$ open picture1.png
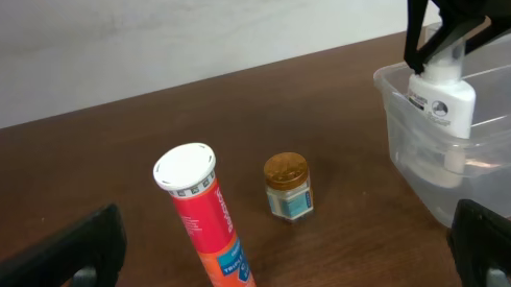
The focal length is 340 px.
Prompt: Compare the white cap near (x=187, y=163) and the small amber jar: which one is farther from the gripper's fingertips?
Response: The small amber jar

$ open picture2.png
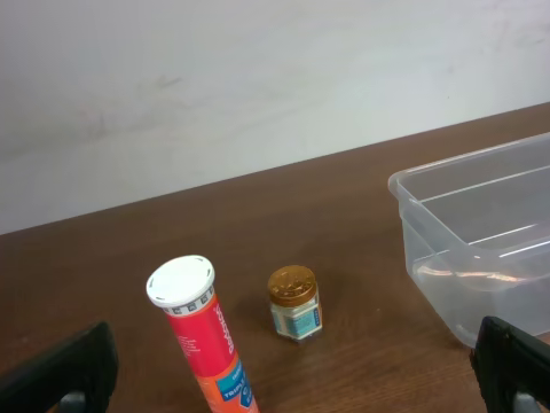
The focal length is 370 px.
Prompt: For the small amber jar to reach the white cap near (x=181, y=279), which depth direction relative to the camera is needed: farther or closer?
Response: Closer

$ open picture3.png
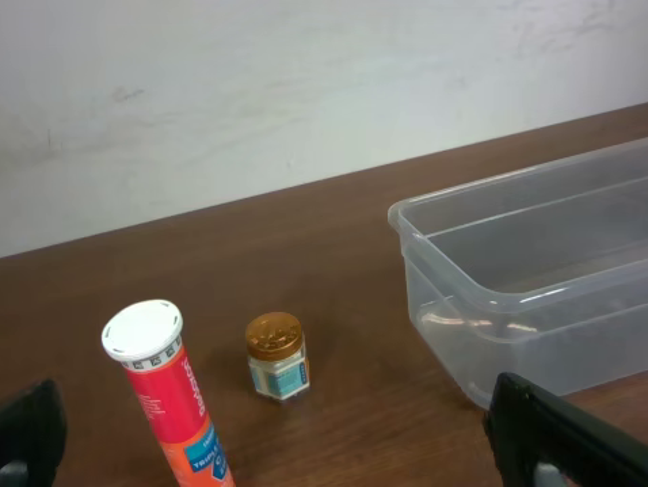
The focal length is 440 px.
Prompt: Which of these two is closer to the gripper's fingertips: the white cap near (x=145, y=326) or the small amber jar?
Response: The white cap

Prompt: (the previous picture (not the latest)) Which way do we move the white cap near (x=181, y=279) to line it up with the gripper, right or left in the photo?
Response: Right

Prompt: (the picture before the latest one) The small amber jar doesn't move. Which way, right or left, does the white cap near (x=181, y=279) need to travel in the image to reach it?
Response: Right

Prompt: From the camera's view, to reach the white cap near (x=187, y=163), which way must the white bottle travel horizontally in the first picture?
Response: Left

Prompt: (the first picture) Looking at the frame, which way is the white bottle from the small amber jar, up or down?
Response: Up

